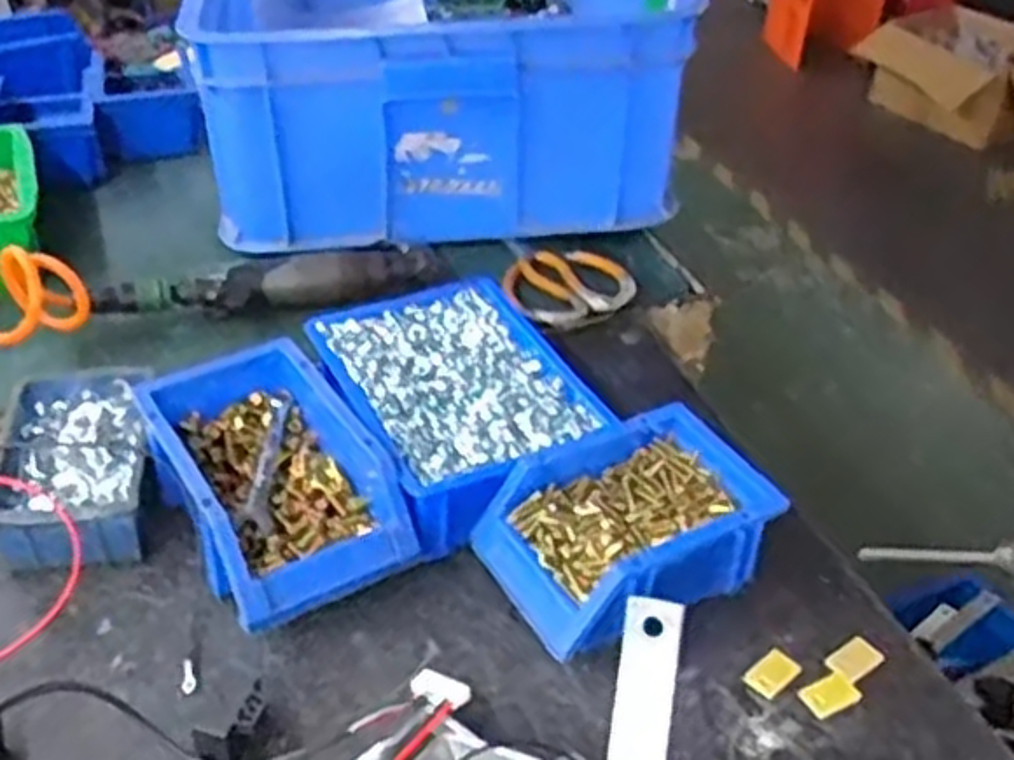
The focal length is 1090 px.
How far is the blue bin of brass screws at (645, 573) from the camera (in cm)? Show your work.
Opposite edges: (496, 581), (761, 472)
Real size: about 17.0 cm
Size in pixels = sqrt((761 - 496)^2 + (581 - 472)^2) = 287 px
Depth = focal length * real size / size in pixels = 1090 * 17.0 / 287 = 64.6 cm
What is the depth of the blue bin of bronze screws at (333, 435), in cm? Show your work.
Opposite edges: (220, 357), (339, 599)
Real size: about 16.8 cm
Size in pixels = sqrt((339 - 220)^2 + (599 - 357)^2) = 270 px
Depth = focal length * real size / size in pixels = 1090 * 16.8 / 270 = 67.8 cm
